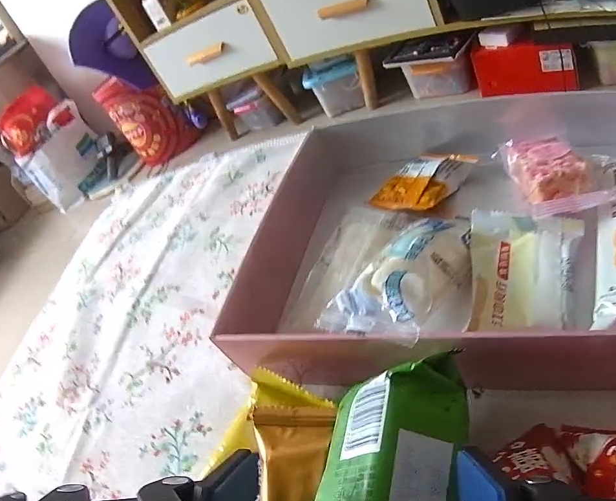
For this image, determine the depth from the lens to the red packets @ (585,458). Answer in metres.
0.148
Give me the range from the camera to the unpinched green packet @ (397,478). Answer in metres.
0.139
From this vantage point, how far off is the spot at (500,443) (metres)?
0.184
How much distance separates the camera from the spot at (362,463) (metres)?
0.146
